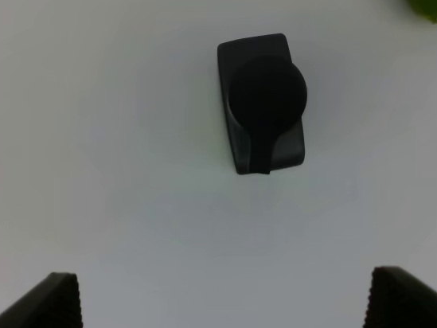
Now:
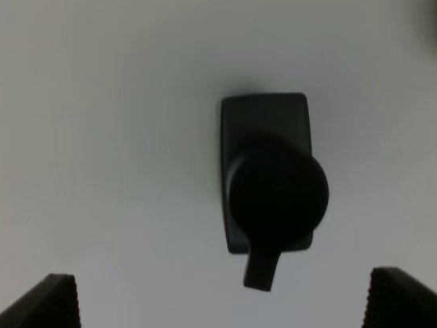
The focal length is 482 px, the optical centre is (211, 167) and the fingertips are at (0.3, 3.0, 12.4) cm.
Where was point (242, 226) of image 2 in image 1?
[241, 121]
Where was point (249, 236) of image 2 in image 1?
[248, 130]
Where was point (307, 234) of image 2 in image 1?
[297, 123]
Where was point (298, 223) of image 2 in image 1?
[287, 107]
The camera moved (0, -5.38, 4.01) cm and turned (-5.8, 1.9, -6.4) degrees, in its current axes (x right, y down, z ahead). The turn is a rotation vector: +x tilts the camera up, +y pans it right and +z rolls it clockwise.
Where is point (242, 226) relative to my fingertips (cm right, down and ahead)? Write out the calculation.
Match in image 1: (241, 121)
Lens distortion: small
Without the rotation = (241, 121) rotated by (5.8, -1.9, 6.4) degrees = (233, 74)
Shift in y = 74 - 226 = -152 px
Pixels from centre = 74 - 167 = -93 px
Depth = (focal length × move down - pixels from centre × move ahead) / shift = (482 × (-5.38) - (-93) × 4.01) / (-152) = (-2593.16 - (-372.93)) / (-152) = -2220.23 / (-152) = 14.6 cm
Right of the camera = (x - centre x) × depth / focal length = (242 - 211) × 14.6 / 482 = 0.9 cm
Down from the camera = (y - centre y) × depth / focal length = (226 - 167) × 14.6 / 482 = 1.8 cm
Offset = (right, down, depth) - fingertips = (0.9, 1.8, 14.6) - (0.3, 3.0, 12.4) = (0.6, -1.2, 2.2) cm
Between the fingers? no
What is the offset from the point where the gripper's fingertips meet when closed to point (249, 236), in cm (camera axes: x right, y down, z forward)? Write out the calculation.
Match in image 1: (248, 130)
Lens distortion: small
Without the rotation = (248, 130) rotated by (5.8, -1.9, 6.4) degrees = (239, 84)
Shift in y = 84 - 236 = -152 px
Pixels from centre = 84 - 167 = -83 px
Depth = (focal length × move down - pixels from centre × move ahead) / shift = (482 × (-5.38) - (-83) × 4.01) / (-152) = (-2593.16 - (-332.83)) / (-152) = -2260.33 / (-152) = 14.9 cm
Right of the camera = (x - centre x) × depth / focal length = (249 - 211) × 14.9 / 482 = 1.2 cm
Down from the camera = (y - centre y) × depth / focal length = (236 - 167) × 14.9 / 482 = 2.1 cm
Offset = (right, down, depth) - fingertips = (1.2, 2.1, 14.9) - (0.3, 3.0, 12.4) = (0.9, -0.9, 2.5) cm
Between the fingers? no
